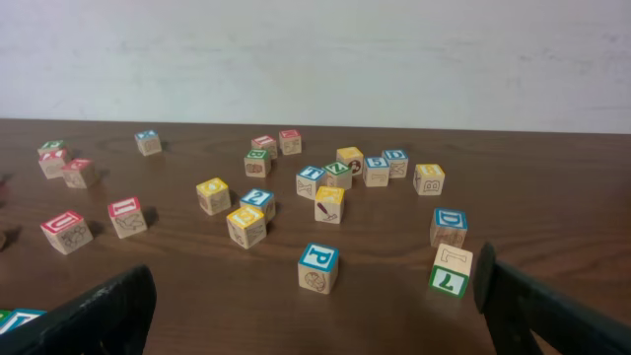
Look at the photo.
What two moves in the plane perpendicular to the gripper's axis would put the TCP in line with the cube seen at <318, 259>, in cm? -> The alignment correction needed for the cube seen at <318, 259> in the gripper's own frame is 0.5 cm to the right and 11.6 cm down.
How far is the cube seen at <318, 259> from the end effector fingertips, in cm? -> The distance from the fingertips to the cube seen at <318, 259> is 19.5 cm.
